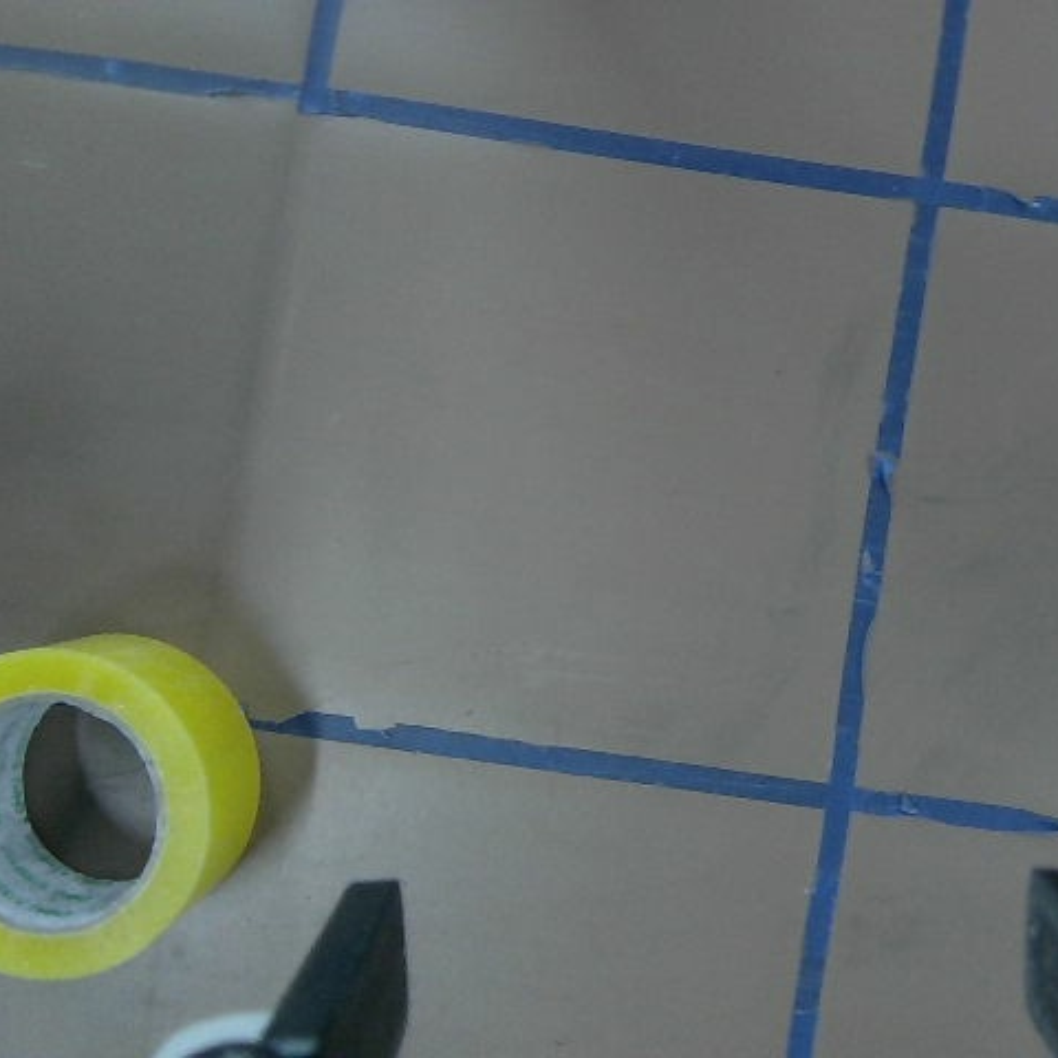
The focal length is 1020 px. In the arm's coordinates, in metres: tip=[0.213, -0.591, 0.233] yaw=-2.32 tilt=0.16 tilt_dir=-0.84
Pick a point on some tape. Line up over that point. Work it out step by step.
Tape: at (3, 902)
Spot straight below the gripper: (659, 719)
Gap right in the image ~ -0.231 m
Gap up in the image ~ -0.057 m
Image right, in the arm's axes = (cos(yaw), sin(yaw)) = (cos(-2.32), sin(-2.32)) = (-0.681, -0.732)
Image up, in the arm's axes = (-sin(yaw), cos(yaw)) = (0.732, -0.681)
Move = gap right * image right + gap up * image up = -0.231 * (-0.681, -0.732) + (-0.057) * (0.732, -0.681) = (0.116, 0.208) m
New position = tip + move = (0.213, -0.591) + (0.116, 0.208) = (0.329, -0.383) m
Distance to move = sqrt(0.116**2 + 0.208**2) = 0.238 m
Already lined up (within 0.02 m)? 0.238 >= 0.02, so no
